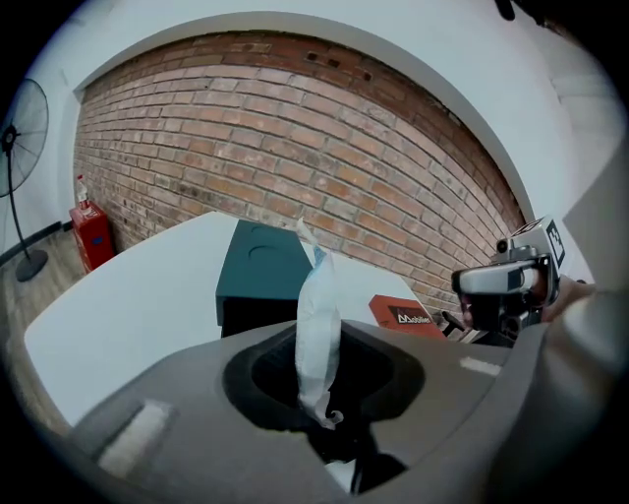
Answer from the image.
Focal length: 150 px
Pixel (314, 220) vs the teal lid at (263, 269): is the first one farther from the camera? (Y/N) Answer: Y.
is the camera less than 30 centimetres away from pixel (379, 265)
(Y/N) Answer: N.
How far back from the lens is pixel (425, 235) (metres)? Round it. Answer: Approx. 0.54 metres.
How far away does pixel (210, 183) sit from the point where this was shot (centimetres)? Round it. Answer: Approx. 45 centimetres.
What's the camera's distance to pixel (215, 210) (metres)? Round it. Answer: Approx. 0.49 metres.
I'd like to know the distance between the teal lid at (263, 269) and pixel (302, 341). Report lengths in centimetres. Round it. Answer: Approx. 17 centimetres.
